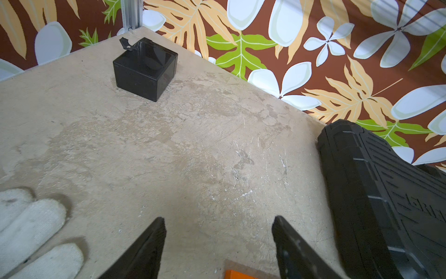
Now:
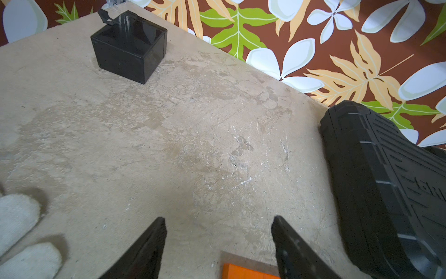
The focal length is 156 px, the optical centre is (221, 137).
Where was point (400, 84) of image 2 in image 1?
[392, 104]
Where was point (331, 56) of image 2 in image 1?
[327, 78]
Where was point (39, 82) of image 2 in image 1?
[65, 100]
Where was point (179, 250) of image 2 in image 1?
[185, 256]
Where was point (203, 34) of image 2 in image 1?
[209, 55]
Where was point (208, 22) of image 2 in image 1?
[214, 45]
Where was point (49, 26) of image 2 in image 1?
[73, 49]
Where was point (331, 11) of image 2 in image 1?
[325, 39]
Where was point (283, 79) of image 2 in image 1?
[282, 97]
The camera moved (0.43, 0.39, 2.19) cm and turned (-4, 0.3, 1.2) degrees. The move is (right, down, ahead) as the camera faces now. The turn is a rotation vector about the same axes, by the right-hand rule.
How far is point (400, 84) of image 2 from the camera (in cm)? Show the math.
Match in image 1: (392, 104)
Lens distortion: small
Without the rotation = (392, 104) rotated by (4, -0.3, -1.2) degrees = (392, 89)
Disparity in x = 392 - 400 = -8 px, too small to triangulate
Estimated depth ≈ 40.2 cm
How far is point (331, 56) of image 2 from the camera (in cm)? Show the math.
Match in image 1: (327, 78)
Lens distortion: small, but non-square pixels can throw off triangulation
Estimated depth ≈ 39.6 cm
